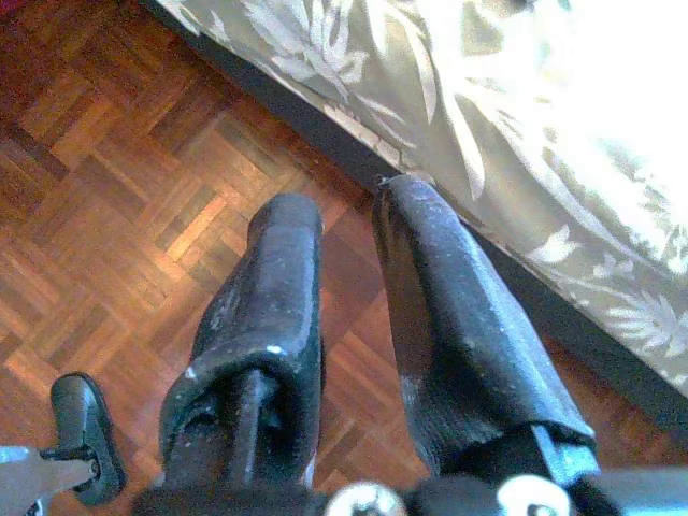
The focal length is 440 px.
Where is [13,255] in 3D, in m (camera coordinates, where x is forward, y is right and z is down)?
(0.692, -0.533, 0.006)

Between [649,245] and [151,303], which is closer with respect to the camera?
[649,245]

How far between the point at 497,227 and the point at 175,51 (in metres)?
0.610

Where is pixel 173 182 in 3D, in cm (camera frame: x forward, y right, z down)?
(70.0, -27.5, -11.4)

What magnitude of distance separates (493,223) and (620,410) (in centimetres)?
52.1

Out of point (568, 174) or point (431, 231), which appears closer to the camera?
point (431, 231)

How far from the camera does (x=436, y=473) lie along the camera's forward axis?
0.253ft

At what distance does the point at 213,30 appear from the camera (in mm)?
469

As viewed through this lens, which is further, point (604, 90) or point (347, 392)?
point (347, 392)

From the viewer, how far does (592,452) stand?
0.218ft

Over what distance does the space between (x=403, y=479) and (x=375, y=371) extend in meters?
0.179

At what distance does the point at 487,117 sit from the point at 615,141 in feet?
0.274

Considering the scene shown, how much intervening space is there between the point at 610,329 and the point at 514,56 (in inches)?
11.00

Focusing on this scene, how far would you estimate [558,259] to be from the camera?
1.202 feet

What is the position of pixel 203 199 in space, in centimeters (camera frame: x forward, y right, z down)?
(69.9, -22.6, -8.6)

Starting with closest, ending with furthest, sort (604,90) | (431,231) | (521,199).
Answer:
(431,231) → (604,90) → (521,199)

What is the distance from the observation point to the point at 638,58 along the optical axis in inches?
10.63

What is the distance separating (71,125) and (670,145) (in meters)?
0.798

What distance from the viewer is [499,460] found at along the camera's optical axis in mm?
68

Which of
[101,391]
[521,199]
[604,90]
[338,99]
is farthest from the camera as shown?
[101,391]

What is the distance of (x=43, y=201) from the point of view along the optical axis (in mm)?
697

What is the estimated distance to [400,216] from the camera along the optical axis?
78 millimetres

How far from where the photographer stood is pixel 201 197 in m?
0.700
